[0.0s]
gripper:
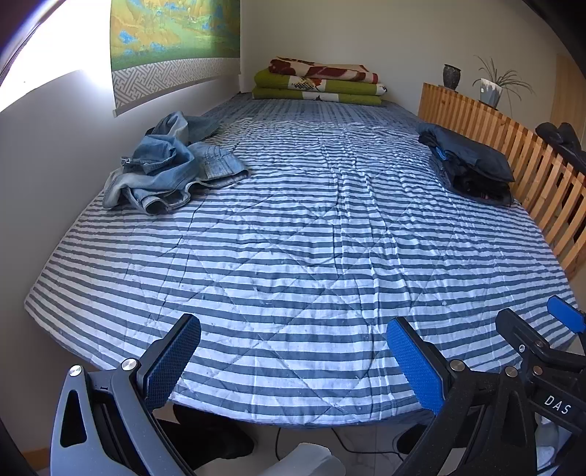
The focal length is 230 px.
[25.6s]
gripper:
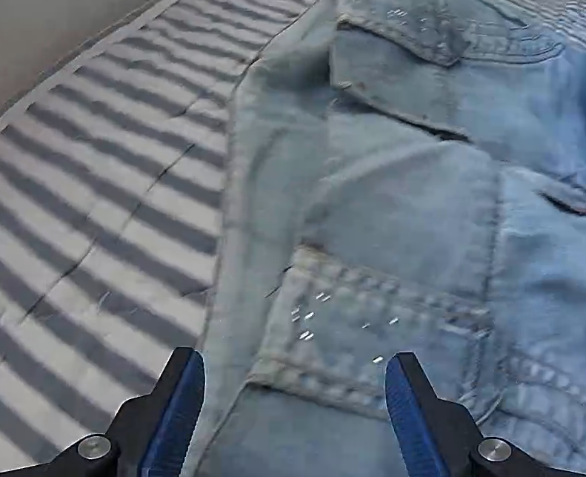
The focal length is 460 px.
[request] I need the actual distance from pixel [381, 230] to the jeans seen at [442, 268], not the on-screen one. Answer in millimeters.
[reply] 27 mm
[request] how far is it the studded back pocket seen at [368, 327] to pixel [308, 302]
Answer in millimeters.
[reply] 22 mm
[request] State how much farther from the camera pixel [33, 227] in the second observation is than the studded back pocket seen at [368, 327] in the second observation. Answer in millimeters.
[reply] 35 mm
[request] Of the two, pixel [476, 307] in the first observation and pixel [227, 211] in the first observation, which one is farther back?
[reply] pixel [227, 211] in the first observation
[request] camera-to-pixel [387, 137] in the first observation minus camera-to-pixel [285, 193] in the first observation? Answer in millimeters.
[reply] 267 mm
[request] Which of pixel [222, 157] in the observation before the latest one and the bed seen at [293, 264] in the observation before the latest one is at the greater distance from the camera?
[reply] pixel [222, 157] in the observation before the latest one
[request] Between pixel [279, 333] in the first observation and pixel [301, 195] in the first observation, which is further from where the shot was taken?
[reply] pixel [301, 195] in the first observation
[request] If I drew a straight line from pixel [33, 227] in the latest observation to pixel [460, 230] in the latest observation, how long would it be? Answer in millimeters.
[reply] 186 mm
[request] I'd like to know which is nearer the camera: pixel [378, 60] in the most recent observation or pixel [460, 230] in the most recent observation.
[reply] pixel [460, 230] in the most recent observation
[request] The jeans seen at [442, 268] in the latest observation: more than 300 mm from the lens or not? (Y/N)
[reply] N
